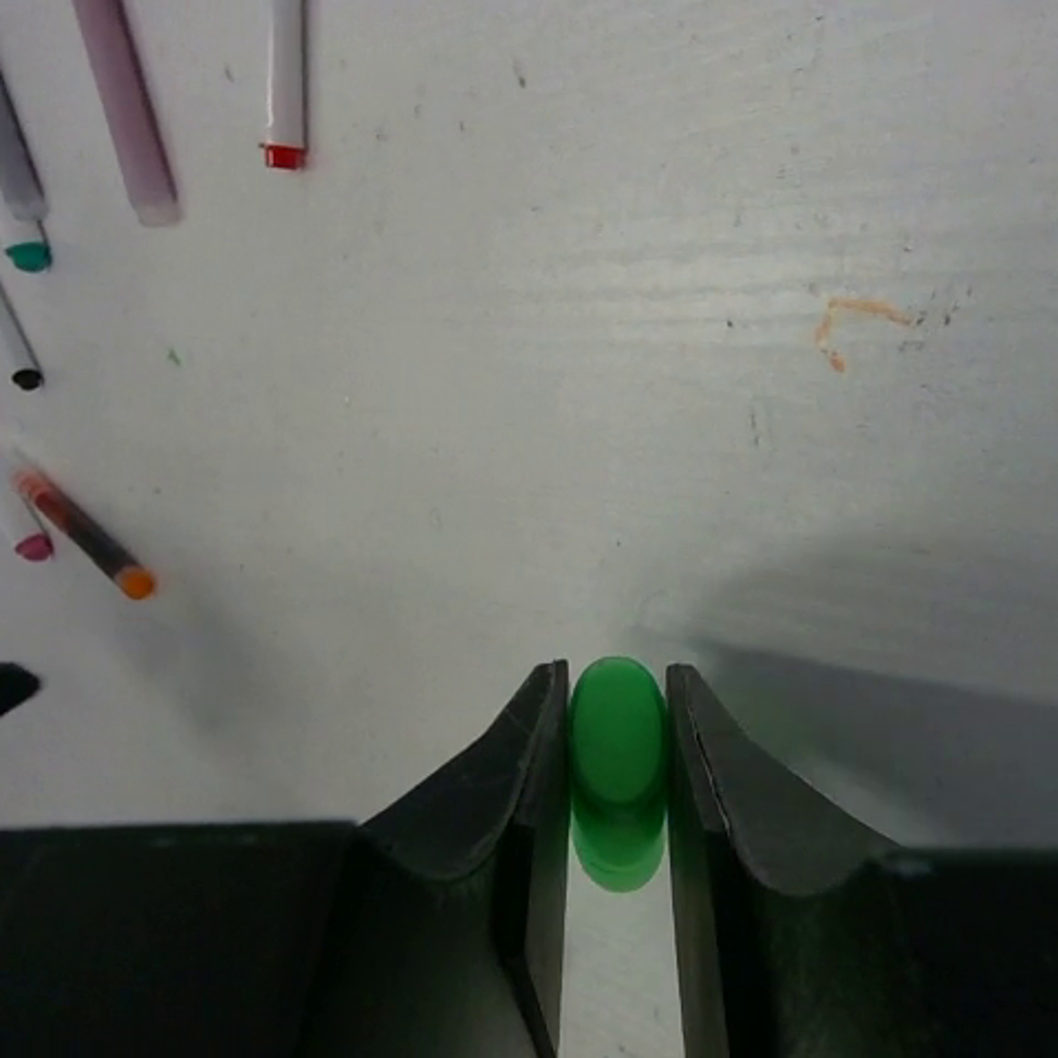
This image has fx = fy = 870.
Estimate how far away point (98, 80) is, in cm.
24.3
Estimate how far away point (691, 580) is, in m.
0.156
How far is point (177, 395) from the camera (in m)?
0.272
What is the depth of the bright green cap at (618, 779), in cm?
13.8
